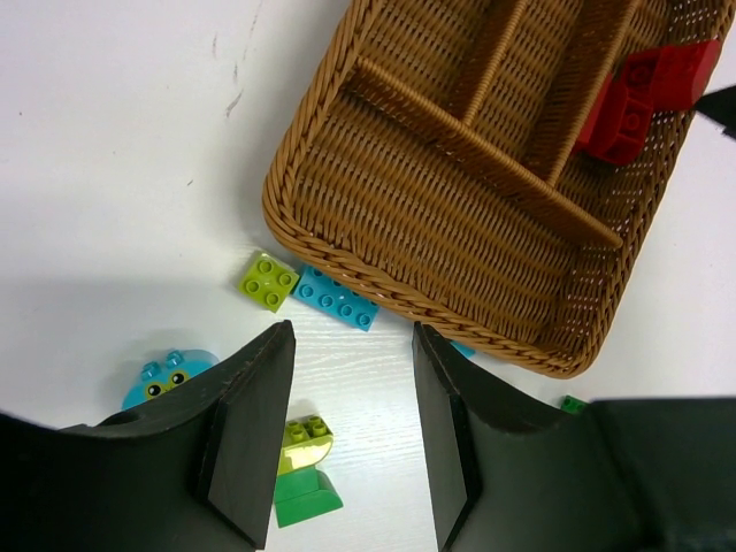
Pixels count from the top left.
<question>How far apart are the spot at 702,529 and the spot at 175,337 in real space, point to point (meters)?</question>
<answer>0.318</answer>
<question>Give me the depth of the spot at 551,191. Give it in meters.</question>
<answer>0.331</answer>
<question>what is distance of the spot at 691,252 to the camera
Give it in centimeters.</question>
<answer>48.1</answer>
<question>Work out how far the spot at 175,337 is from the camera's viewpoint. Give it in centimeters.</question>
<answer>30.5</answer>
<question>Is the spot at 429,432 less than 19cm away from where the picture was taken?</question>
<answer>Yep</answer>
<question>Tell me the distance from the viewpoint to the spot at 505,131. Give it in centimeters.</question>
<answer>37.9</answer>
